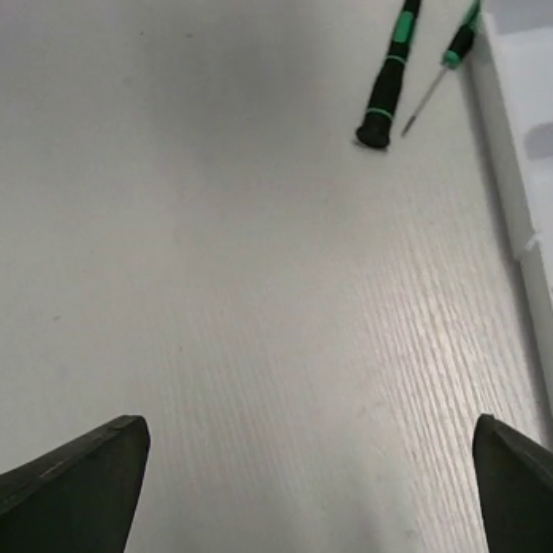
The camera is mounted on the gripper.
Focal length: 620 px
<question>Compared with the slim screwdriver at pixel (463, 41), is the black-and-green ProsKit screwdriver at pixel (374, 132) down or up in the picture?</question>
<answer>down</answer>
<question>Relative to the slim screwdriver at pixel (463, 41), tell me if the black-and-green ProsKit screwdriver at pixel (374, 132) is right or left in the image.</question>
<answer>left</answer>
